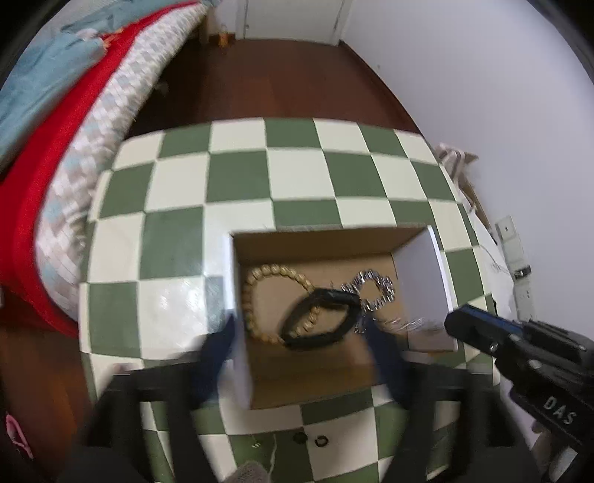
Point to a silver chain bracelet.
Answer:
(375, 289)

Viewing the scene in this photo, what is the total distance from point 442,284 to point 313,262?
12.6cm

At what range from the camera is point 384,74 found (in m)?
1.085

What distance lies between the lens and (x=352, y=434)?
0.569 feet

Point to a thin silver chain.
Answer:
[404, 323]

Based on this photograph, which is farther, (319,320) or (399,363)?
(319,320)

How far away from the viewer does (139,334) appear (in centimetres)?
17.2

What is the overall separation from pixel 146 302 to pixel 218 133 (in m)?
0.231

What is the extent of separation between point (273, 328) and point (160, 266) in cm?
12.8

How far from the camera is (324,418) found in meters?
0.177

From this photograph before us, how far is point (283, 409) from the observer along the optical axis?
17.5 cm

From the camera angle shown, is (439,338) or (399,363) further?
(439,338)

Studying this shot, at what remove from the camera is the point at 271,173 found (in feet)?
0.844

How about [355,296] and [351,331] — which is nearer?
[355,296]

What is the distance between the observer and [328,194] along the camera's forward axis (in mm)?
261

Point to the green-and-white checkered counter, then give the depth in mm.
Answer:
(237, 175), 249 mm

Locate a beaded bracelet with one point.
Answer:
(260, 274)

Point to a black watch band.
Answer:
(316, 334)

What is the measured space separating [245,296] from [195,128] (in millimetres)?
245

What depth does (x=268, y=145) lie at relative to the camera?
0.272 metres

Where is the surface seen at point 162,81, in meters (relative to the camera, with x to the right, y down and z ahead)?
(-0.835, -1.044, 0.906)

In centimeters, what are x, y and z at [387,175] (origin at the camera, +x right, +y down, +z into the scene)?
(12.4, -10.7, 29.2)
